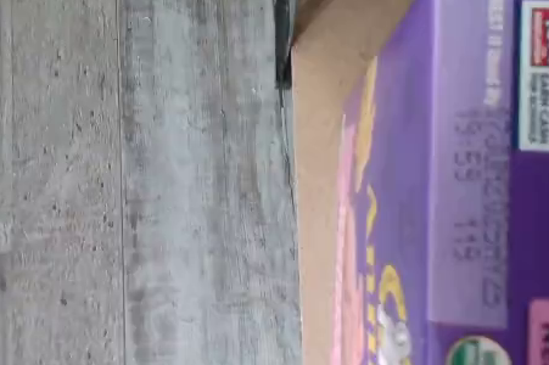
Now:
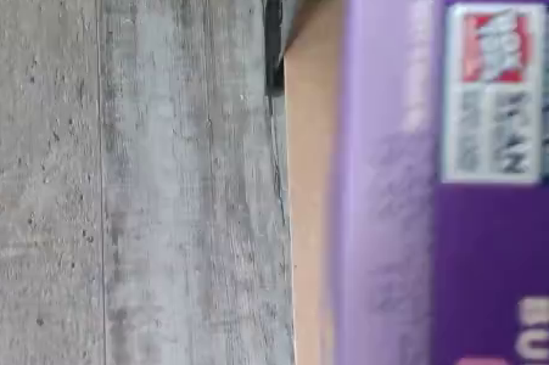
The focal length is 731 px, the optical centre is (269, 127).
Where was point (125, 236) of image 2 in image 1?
[144, 221]
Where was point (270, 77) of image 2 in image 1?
[280, 70]
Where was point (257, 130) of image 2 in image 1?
[268, 122]
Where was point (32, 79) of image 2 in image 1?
[56, 73]
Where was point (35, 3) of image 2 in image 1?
[59, 1]
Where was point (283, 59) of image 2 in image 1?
[290, 53]
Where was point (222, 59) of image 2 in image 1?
[234, 54]
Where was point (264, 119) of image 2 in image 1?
[275, 111]
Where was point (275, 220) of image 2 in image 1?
[285, 207]
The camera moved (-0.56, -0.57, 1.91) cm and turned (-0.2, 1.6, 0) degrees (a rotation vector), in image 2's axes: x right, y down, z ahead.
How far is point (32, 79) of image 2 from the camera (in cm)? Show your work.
In image 1: (56, 73)
Lens distortion: small
Without the rotation = (56, 73) rotated by (0.2, -1.6, 0) degrees = (34, 70)
Shift in y = 70 - 79 = -9 px, too small to triangulate
Depth by eye ≈ 37.3 cm
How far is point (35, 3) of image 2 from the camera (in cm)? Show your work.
In image 1: (59, 1)
Lens distortion: small
Without the rotation = (59, 1) rotated by (0.2, -1.6, 0) degrees = (37, -3)
Shift in y = -3 - 3 = -6 px, too small to triangulate
Depth by eye ≈ 37.7 cm
